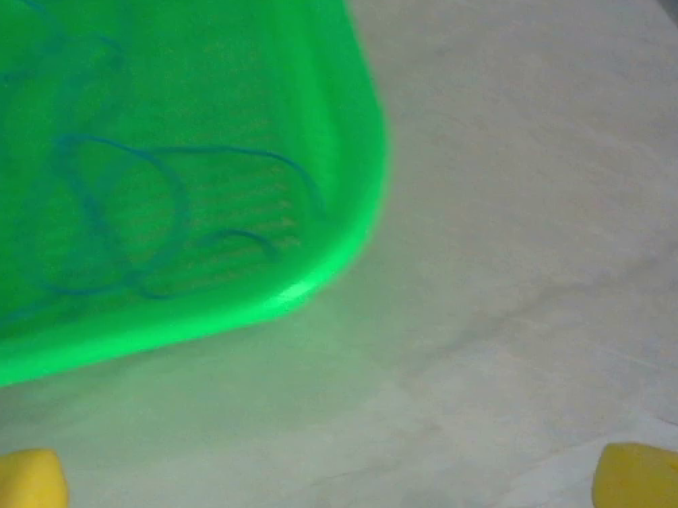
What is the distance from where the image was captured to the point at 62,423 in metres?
0.25

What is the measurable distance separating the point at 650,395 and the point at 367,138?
164 millimetres

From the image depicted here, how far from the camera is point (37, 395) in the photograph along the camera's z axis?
26.1 centimetres

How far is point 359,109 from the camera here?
19.0cm

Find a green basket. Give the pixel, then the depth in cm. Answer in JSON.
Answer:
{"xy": [233, 31], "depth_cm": 35.1}

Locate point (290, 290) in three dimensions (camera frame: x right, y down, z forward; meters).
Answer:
(-0.015, 0.011, 0.163)

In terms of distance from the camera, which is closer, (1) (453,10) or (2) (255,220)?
(2) (255,220)

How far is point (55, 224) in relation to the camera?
0.984 feet

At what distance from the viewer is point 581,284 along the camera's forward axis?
0.25m

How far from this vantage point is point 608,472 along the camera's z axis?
90 mm

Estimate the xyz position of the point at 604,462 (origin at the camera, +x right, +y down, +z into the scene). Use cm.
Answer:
(4.6, 3.6, 9.2)

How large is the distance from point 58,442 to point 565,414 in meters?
0.24

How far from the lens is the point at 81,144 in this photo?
32.5cm

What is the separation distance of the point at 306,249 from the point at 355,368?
0.10 meters

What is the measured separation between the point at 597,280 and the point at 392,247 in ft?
0.32

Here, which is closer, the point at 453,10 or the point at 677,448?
the point at 677,448

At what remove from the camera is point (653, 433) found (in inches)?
8.66

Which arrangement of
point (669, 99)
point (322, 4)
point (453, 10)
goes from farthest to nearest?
point (453, 10) → point (669, 99) → point (322, 4)
